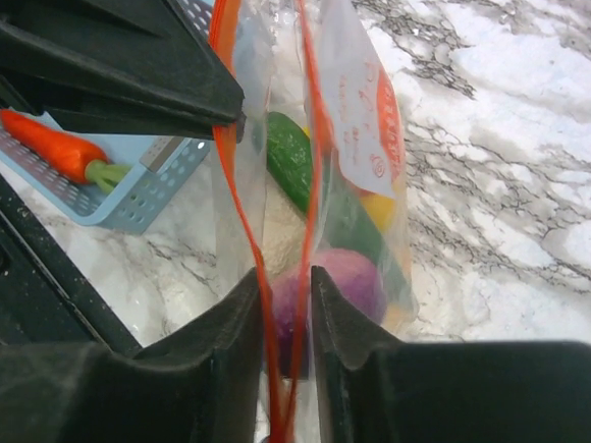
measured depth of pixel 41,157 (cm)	38.6
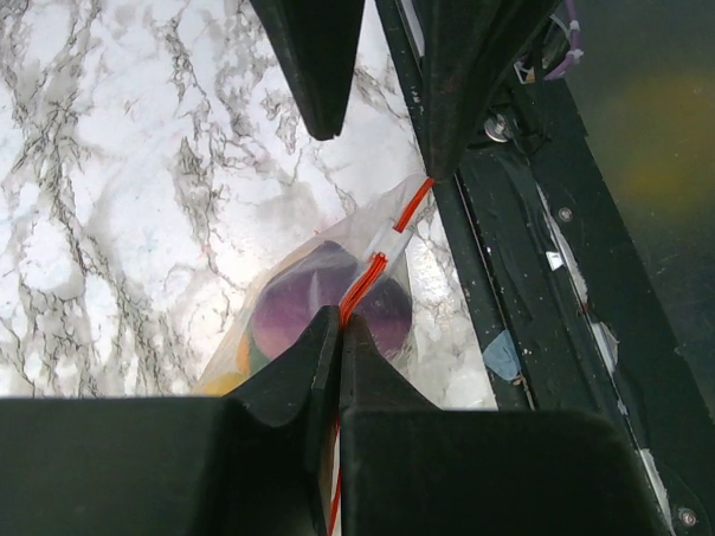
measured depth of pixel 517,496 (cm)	2.9
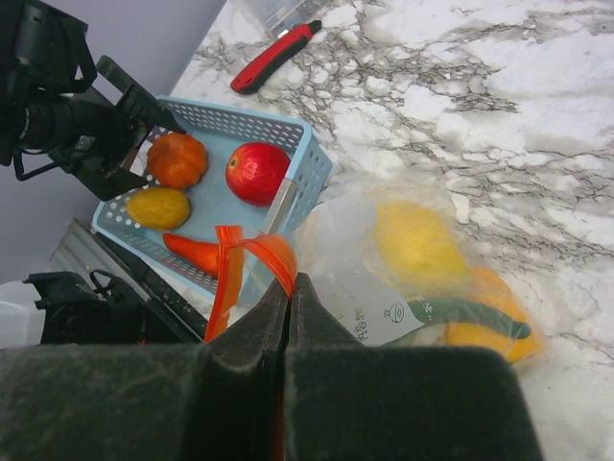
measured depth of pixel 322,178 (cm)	44.9
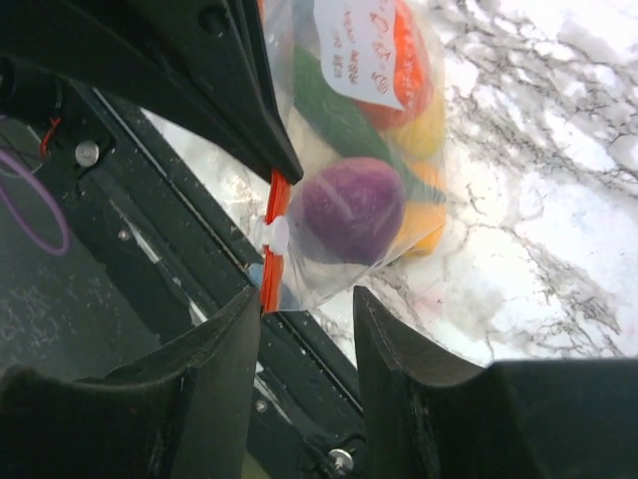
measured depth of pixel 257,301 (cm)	13.4
